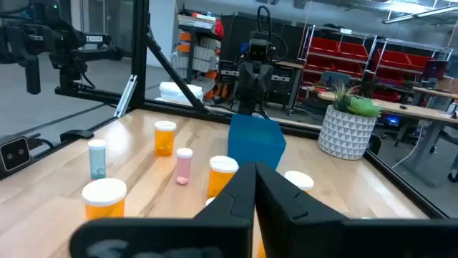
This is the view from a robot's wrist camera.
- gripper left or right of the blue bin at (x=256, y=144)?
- Left
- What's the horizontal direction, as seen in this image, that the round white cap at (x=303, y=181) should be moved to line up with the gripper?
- Left
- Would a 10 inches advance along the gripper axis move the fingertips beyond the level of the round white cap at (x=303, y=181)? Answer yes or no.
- Yes
